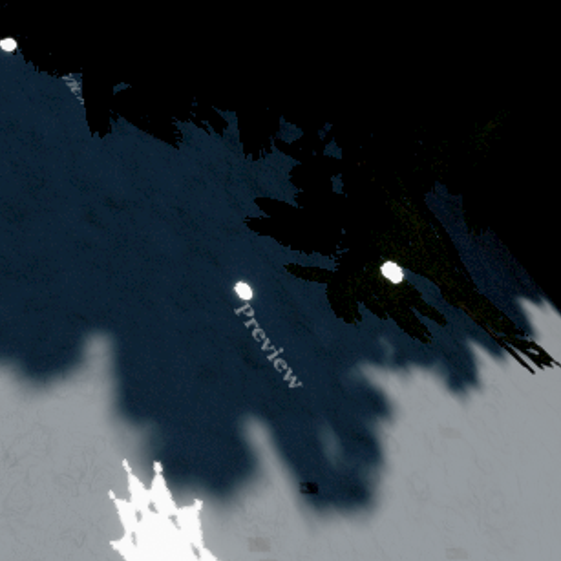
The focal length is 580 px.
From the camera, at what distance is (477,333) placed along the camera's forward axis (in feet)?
16.8

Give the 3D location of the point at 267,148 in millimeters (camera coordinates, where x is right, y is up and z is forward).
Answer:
(-109, 1123, 4856)

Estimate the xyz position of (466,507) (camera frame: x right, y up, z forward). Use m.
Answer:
(1.18, -1.39, 3.99)

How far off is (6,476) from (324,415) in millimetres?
1781

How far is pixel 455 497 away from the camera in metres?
3.99

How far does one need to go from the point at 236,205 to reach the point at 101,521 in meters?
2.34

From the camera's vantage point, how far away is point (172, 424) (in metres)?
3.31

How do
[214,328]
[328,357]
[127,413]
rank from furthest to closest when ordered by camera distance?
1. [328,357]
2. [214,328]
3. [127,413]

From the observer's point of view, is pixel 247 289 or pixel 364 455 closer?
pixel 247 289

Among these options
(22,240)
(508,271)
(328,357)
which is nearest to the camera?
(22,240)

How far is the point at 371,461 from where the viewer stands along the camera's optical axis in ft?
12.5

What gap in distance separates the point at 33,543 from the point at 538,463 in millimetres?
3443

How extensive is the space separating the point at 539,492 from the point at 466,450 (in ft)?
2.09

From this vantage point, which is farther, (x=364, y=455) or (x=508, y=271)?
(x=508, y=271)

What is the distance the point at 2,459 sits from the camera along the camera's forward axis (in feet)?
9.31

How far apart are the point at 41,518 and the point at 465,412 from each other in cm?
290

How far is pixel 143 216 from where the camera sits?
3.99 metres

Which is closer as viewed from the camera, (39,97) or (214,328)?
(214,328)

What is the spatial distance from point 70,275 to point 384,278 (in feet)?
6.50

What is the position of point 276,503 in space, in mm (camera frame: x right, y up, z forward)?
(-11, -1130, 3365)

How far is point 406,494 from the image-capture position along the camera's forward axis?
151 inches

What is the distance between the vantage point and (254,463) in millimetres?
3430

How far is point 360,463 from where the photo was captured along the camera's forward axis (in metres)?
3.77
